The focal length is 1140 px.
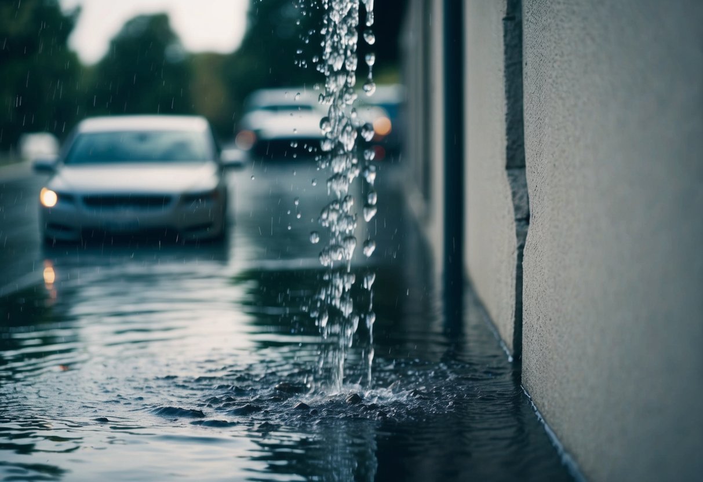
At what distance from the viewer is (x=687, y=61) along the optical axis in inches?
122

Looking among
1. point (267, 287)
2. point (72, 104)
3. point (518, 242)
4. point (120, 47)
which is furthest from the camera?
point (120, 47)

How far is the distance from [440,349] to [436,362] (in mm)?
459

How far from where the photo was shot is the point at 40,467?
4789mm

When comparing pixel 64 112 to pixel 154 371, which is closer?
pixel 154 371

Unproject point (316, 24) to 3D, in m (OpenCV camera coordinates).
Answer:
(-1.69, -10.32, 54.53)

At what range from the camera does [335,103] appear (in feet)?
26.6

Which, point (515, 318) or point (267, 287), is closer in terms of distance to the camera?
point (515, 318)

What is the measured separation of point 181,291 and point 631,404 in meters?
6.83

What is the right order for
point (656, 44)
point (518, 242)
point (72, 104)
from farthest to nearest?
point (72, 104) → point (518, 242) → point (656, 44)

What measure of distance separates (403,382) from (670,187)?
334 cm

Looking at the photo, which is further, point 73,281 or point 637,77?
point 73,281

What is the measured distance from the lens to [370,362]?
7004 mm

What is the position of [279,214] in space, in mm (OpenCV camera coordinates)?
(-1137, -414, 17953)

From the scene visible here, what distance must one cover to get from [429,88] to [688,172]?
557 inches

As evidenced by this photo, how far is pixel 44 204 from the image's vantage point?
12633 millimetres

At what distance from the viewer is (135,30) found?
58.2 meters

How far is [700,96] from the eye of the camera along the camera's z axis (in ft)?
9.82

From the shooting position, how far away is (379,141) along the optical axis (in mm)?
30422

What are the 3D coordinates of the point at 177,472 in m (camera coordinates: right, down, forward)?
(-0.71, 0.95, 4.68)

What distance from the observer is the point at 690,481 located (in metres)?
3.13

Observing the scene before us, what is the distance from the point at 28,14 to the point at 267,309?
93.9ft

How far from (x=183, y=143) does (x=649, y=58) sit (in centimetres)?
1095
